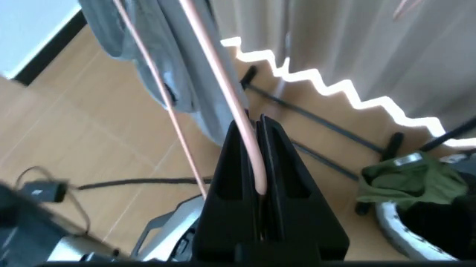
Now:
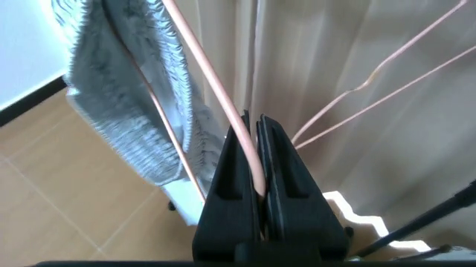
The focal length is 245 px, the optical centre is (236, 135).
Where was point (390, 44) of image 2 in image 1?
out of view
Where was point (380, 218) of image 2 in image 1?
[436, 118]
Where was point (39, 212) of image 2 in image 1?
[100, 140]
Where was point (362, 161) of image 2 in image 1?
[424, 55]
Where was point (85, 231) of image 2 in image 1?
[141, 153]
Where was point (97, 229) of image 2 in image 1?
[152, 150]
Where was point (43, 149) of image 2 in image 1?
[87, 84]
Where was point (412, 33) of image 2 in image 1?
out of view
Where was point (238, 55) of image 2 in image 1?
out of view
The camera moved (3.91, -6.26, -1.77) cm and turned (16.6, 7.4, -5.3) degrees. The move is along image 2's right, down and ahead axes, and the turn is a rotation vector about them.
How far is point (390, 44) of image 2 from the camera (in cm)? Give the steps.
In image 1: out of view, so can't triangulate
Depth ≈ 56.1 cm
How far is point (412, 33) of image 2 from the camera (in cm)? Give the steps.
In image 1: out of view, so can't triangulate
Depth ≈ 52.3 cm
